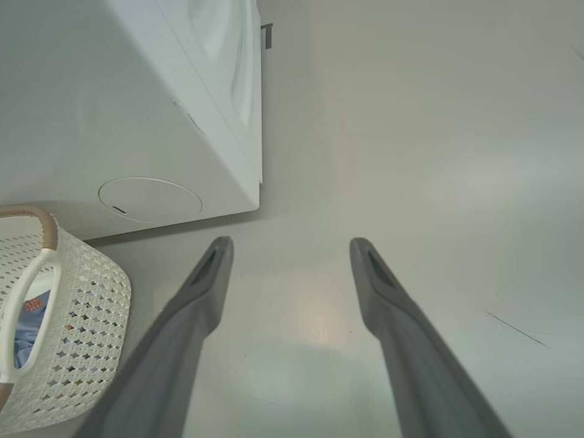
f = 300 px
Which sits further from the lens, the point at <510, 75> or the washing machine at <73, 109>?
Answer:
The point at <510, 75> is further away.
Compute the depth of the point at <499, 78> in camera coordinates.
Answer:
It's about 0.441 meters away.
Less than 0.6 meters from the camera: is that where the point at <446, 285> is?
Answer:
yes
